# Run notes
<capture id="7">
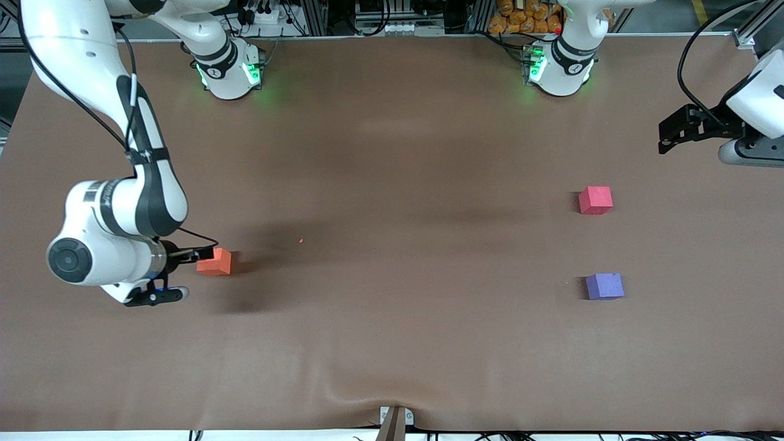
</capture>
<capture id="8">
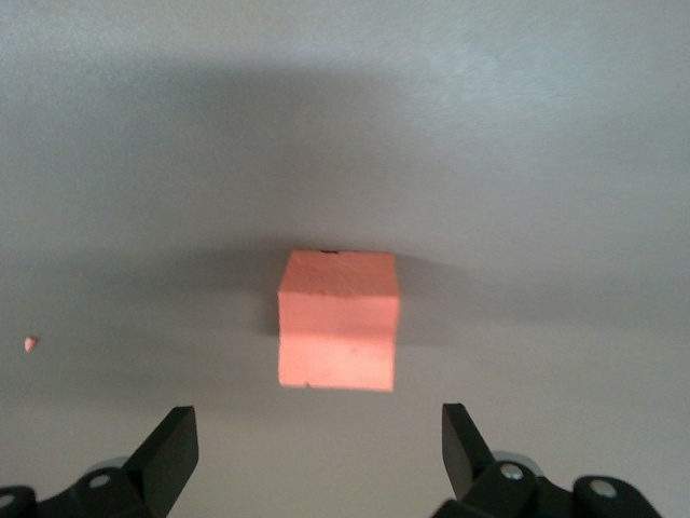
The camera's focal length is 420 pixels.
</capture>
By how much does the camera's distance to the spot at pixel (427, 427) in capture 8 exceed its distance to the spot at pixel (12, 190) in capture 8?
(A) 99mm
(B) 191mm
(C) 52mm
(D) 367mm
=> C
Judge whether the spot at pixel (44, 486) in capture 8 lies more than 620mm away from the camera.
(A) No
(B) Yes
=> A
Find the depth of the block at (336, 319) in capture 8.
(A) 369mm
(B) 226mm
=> B
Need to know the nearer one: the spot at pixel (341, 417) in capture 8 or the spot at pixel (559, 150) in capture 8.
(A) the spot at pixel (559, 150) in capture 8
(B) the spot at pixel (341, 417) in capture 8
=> A
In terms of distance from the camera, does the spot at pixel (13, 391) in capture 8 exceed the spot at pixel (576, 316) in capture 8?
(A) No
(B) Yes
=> B
